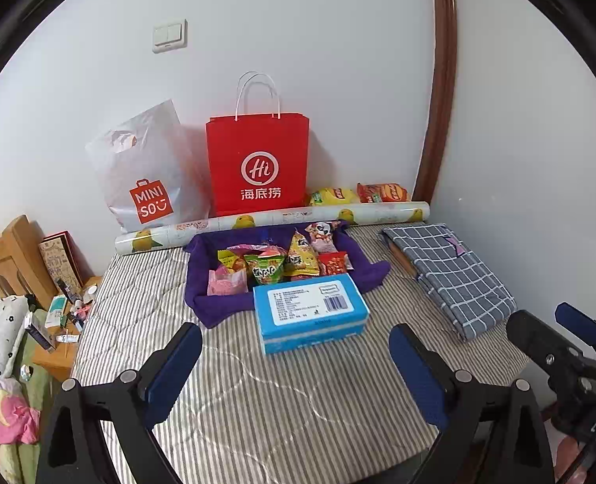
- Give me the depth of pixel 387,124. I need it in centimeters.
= 65.7
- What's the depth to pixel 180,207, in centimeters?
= 50.7
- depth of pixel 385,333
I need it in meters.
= 0.359
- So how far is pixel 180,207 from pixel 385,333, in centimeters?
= 49.6
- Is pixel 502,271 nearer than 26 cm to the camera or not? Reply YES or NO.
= NO
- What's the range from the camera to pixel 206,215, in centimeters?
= 58.1
